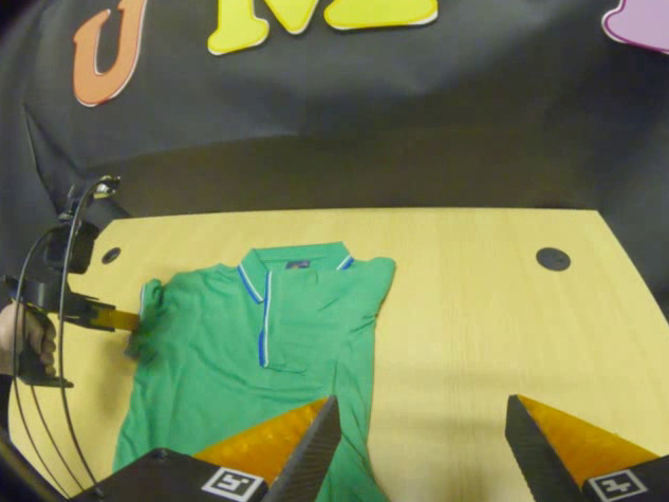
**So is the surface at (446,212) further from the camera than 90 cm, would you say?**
no

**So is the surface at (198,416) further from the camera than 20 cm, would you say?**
yes

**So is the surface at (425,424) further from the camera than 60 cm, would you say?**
no

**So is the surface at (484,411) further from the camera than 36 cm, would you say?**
no

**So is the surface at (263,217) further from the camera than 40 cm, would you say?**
yes

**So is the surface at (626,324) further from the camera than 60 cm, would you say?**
no

